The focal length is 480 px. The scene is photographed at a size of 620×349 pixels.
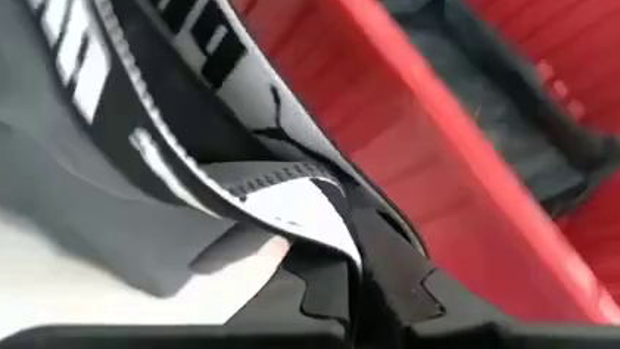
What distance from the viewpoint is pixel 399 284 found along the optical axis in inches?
2.77

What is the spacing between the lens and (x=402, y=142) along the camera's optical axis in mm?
305

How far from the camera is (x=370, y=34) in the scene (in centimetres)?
26.5

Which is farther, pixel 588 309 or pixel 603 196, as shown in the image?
pixel 603 196

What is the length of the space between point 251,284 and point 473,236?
163mm

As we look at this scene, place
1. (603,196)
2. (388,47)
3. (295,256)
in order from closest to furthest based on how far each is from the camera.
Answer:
1. (295,256)
2. (388,47)
3. (603,196)

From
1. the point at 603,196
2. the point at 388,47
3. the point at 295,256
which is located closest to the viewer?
the point at 295,256

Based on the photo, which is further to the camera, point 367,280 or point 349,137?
point 349,137

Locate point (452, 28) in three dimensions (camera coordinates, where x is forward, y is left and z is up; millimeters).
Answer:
(576, -174, 179)

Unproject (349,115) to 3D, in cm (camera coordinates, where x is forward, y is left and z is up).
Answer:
(32.6, -2.7, 4.1)

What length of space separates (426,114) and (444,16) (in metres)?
0.361

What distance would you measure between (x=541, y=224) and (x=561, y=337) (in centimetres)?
26.4

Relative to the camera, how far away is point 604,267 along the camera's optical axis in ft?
1.260

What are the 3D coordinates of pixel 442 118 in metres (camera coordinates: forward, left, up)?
(0.269, -0.074, 0.032)

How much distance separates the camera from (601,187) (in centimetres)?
48.4

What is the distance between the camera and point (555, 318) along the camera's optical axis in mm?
299

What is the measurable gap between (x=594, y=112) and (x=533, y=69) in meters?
0.111

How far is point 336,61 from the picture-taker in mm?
305

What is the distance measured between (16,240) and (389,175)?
257 millimetres

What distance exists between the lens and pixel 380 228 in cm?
9.1

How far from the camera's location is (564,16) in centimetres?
56.3

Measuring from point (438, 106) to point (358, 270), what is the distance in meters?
0.205

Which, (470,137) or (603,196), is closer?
(470,137)
